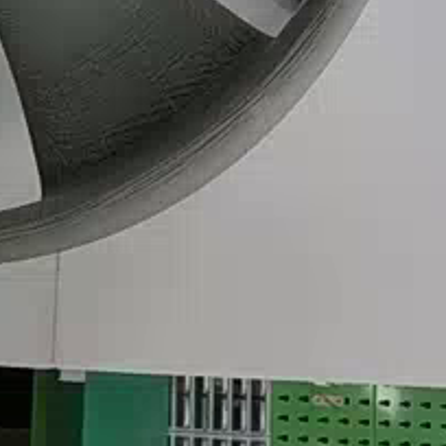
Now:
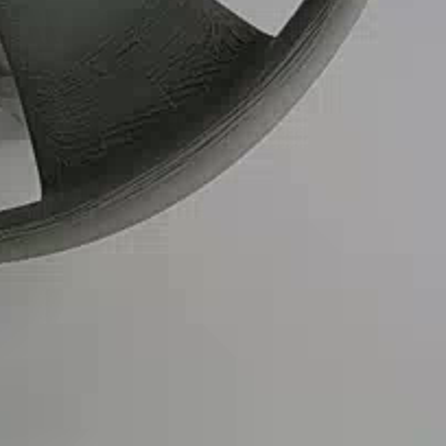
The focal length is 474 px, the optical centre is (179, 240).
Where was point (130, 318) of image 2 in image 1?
[415, 198]
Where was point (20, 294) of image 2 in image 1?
[312, 178]
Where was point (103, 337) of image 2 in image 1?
[391, 216]
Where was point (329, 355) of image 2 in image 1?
out of view
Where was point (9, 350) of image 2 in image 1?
[307, 228]
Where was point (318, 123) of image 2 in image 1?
out of view
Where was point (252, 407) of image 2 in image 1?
out of view
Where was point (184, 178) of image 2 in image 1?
moved
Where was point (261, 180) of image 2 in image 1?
out of view
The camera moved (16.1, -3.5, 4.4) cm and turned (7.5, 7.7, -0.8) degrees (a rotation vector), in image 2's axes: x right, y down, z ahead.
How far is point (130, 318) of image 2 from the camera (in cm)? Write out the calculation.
In image 1: (415, 198)
Lens distortion: small
Corrected for the turn = (415, 198) rotated by (-7.5, -7.7, 0.8) degrees = (340, 264)
Parallax in x = 340 - 130 = 210 px
Pixels from centre = 340 - 179 = 161 px
Depth = (focal length × move right - pixels from centre × move ahead) / parallax = (474 × 16.1 - 161 × 4.4) / 210 = (7631.4 - 708.4) / 210 = 6923 / 210 = 33.0 cm
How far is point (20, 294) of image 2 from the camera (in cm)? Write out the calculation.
In image 1: (312, 178)
Lens distortion: small
Corrected for the turn = (312, 178) rotated by (-7.5, -7.7, 0.8) degrees = (245, 243)
Parallax in x = 245 - 20 = 225 px
Pixels from centre = 245 - 179 = 66 px
Depth = (focal length × move right - pixels from centre × move ahead) / parallax = (474 × 16.1 - 66 × 4.4) / 225 = (7631.4 - 290.4) / 225 = 7341 / 225 = 32.6 cm
